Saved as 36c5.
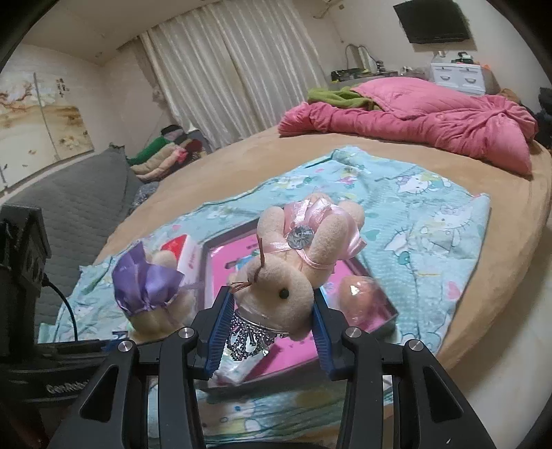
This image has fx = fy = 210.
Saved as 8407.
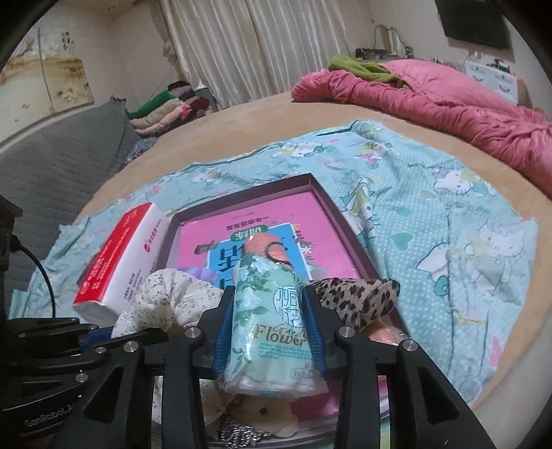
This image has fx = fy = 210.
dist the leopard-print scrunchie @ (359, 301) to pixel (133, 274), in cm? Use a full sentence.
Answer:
distance from the leopard-print scrunchie @ (359, 301) to pixel (133, 274) is roughly 21.7 cm
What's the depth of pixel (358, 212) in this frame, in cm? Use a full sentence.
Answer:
The scene depth at pixel (358, 212) is 24.5 cm.
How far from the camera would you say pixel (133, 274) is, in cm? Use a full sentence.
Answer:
Looking through the camera, pixel (133, 274) is about 19.4 cm away.
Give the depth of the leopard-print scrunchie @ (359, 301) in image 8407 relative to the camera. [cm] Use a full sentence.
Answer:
The range from the camera to the leopard-print scrunchie @ (359, 301) in image 8407 is 10.5 cm.
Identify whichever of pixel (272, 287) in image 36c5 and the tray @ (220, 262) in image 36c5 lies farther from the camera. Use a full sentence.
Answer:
Between pixel (272, 287) in image 36c5 and the tray @ (220, 262) in image 36c5, the one lying at greater depth is the tray @ (220, 262) in image 36c5.
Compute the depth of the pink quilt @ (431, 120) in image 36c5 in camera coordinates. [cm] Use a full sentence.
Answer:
The image puts the pink quilt @ (431, 120) in image 36c5 at a depth of 43.5 cm.
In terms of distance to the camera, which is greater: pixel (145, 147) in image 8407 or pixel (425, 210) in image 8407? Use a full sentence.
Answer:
Of pixel (145, 147) in image 8407 and pixel (425, 210) in image 8407, the camera is farther from pixel (145, 147) in image 8407.
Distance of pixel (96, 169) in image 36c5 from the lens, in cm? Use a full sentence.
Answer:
The image puts pixel (96, 169) in image 36c5 at a depth of 109.8 cm.
